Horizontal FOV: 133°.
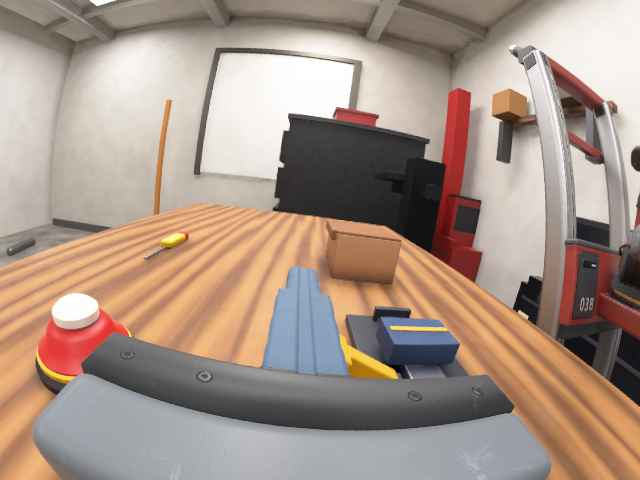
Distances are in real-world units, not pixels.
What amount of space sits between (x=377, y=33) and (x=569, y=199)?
3.357m

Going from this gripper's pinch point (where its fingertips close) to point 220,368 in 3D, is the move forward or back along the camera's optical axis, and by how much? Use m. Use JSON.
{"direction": "back", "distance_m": 0.138}

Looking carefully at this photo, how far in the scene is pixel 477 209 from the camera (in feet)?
8.068

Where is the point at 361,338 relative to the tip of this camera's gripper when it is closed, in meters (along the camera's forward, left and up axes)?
(0.102, -0.063, -0.083)

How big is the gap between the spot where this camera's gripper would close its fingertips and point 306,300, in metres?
0.058

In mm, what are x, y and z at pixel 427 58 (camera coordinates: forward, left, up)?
(2982, -1454, 2454)

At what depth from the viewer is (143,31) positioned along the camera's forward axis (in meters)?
2.641

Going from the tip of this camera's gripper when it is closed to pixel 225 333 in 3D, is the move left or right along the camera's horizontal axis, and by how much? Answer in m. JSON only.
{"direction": "left", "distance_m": 0.095}

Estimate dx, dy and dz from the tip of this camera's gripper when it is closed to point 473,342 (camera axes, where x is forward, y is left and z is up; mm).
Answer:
(131, -235, -115)

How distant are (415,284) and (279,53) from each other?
3412mm

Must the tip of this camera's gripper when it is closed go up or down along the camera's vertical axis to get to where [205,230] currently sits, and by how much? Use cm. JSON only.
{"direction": "up", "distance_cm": 6.0}

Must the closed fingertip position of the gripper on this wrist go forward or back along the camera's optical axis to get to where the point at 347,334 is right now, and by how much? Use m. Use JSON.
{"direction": "forward", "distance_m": 0.132}

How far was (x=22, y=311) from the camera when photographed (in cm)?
19.5

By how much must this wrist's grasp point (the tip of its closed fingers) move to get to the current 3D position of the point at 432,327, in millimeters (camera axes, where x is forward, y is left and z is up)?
(65, -135, -62)

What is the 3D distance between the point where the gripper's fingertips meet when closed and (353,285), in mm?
325

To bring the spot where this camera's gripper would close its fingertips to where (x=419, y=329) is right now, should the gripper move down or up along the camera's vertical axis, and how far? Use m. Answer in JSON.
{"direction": "down", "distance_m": 0.061}

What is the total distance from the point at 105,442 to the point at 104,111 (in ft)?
15.205

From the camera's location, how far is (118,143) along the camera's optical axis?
9.858 ft

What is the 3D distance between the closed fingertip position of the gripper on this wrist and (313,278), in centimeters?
2.5

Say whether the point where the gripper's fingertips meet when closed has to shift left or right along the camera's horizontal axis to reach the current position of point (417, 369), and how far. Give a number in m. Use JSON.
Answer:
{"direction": "right", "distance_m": 0.109}
